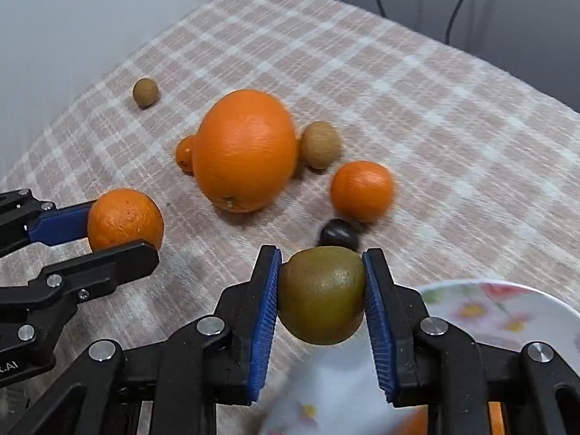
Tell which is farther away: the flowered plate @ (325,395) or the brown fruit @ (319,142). brown fruit
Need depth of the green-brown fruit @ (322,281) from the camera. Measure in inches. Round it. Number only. 4
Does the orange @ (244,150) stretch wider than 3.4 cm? yes
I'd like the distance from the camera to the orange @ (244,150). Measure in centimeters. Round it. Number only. 19
